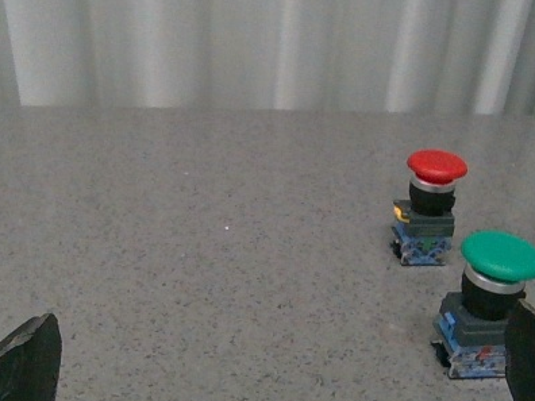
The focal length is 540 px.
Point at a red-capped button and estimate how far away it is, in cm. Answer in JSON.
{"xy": [435, 165], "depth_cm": 35.5}
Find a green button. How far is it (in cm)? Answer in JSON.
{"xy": [504, 258], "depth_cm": 26.6}
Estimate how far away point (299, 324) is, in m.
0.331
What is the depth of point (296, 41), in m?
0.636
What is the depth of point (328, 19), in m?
0.631
